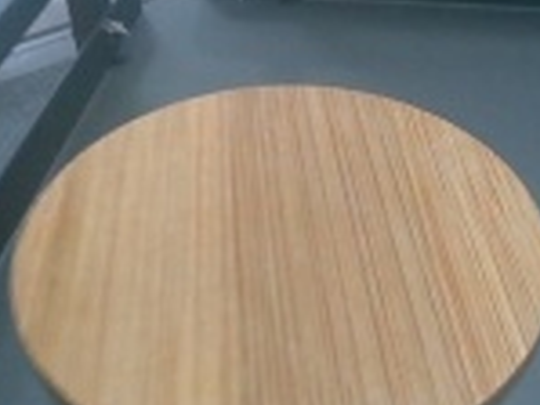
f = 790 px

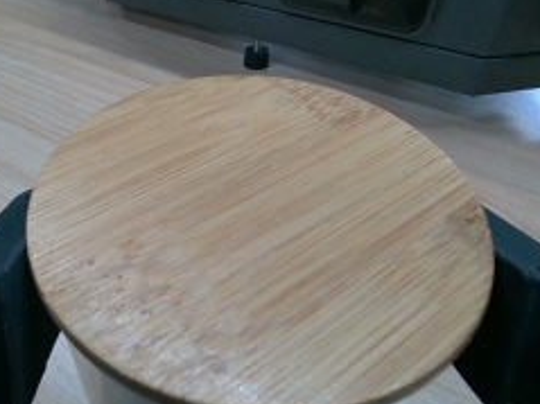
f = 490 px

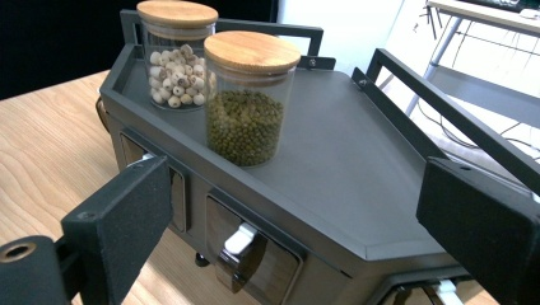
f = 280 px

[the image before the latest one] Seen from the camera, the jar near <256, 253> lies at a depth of 2.8 inches.
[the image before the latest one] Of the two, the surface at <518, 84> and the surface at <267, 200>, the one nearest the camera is the surface at <267, 200>.
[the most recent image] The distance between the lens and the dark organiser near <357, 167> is 9.6 inches.
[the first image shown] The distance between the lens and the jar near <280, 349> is 3.4 inches.
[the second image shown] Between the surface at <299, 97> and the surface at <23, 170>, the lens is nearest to the surface at <299, 97>.
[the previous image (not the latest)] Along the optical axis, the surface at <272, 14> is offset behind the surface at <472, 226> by 8.2 inches.
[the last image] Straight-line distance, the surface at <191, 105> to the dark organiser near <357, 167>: 6.6 inches.
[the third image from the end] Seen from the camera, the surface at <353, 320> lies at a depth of 3.5 inches.
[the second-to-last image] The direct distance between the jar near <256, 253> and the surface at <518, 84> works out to 9.5 inches.
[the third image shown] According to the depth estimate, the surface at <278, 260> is 7.6 inches from the camera.
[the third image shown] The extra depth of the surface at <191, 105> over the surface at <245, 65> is 4.2 inches.
